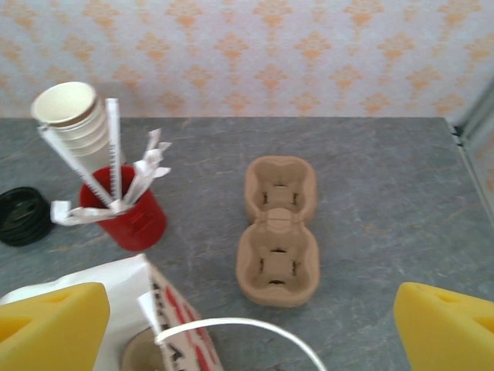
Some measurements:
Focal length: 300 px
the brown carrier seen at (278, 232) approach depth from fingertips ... 272 mm
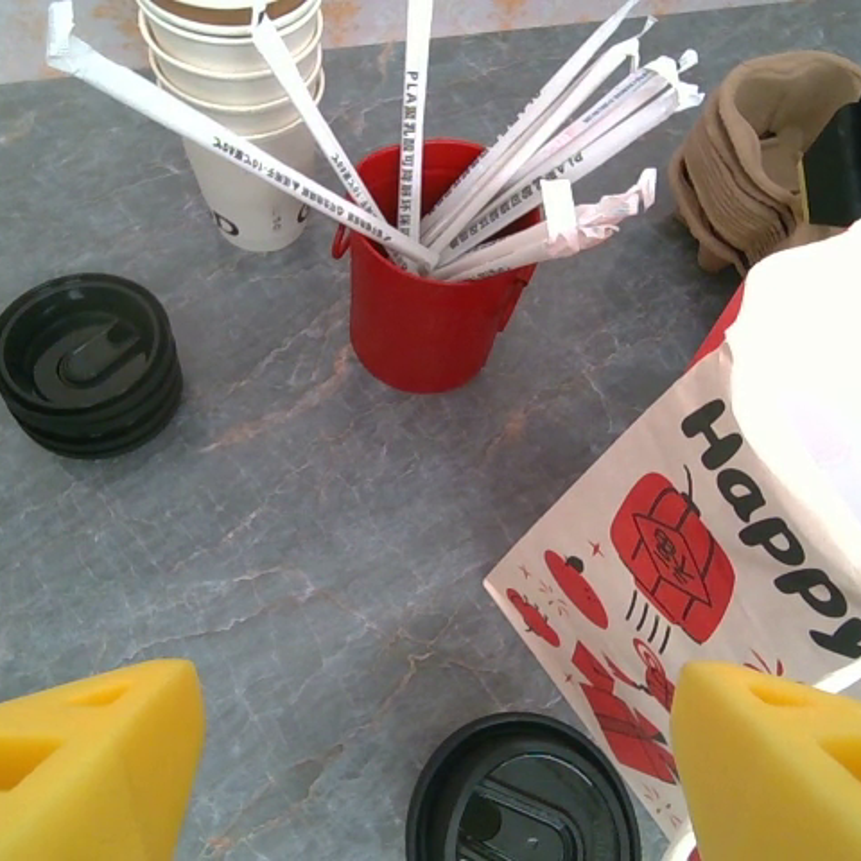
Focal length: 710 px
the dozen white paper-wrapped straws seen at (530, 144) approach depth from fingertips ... 299 mm
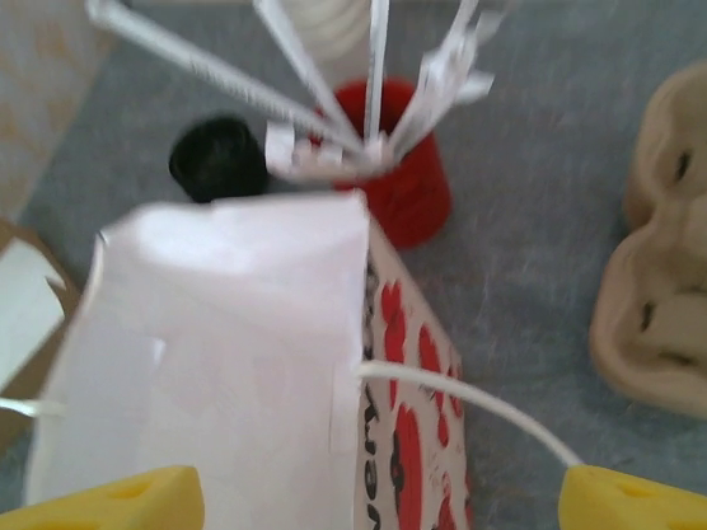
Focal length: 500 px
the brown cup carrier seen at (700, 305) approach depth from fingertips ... 219 mm
